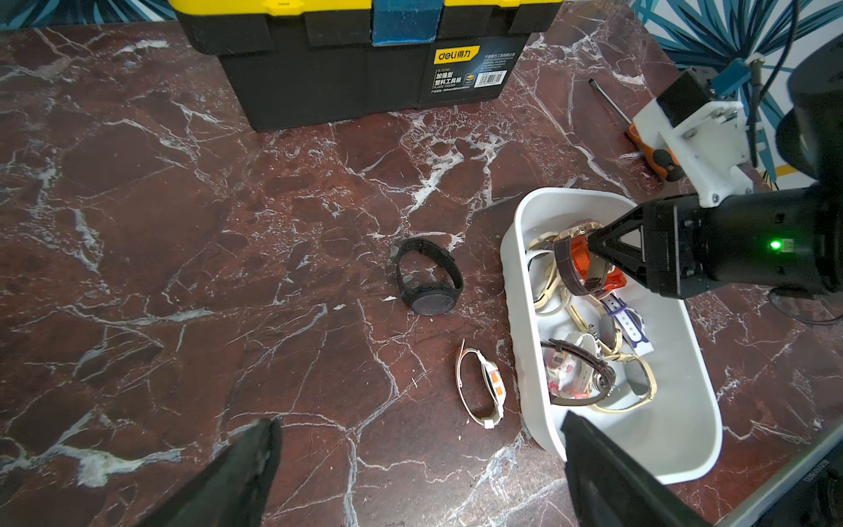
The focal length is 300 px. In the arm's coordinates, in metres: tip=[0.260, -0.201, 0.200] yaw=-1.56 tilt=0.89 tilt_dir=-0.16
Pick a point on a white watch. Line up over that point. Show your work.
White watch: pixel (483, 388)
Going straight down, the gripper lands at: (376, 408)
Error right in the image ≈ 0.103 m
Error up in the image ≈ 0.016 m
Image right, in the arm's axes = (cos(yaw), sin(yaw)) = (cos(-1.56), sin(-1.56)) = (0.011, -1.000)
Image up, in the arm's axes = (-sin(yaw), cos(yaw)) = (1.000, 0.011)
Move = error right × image right + error up × image up = 0.103 × (0.011, -1.000) + 0.016 × (1.000, 0.011) = (0.017, -0.103) m
Target = tip + move = (0.260, -0.201) + (0.017, -0.103) = (0.277, -0.304) m
Length of the move = √(0.017² + (-0.103)²) = 0.104 m
Already lined up (within 0.02 m)? 0.104 ≥ 0.02, so no
